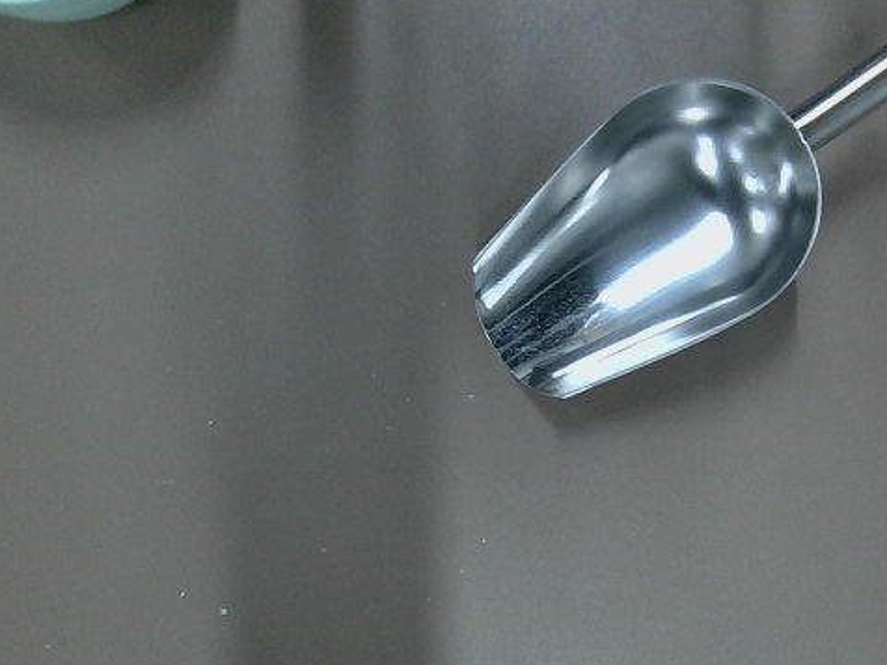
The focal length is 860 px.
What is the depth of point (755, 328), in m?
0.38
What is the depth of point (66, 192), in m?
0.38
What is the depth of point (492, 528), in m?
0.38
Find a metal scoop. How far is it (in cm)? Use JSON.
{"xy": [675, 224], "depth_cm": 35.1}
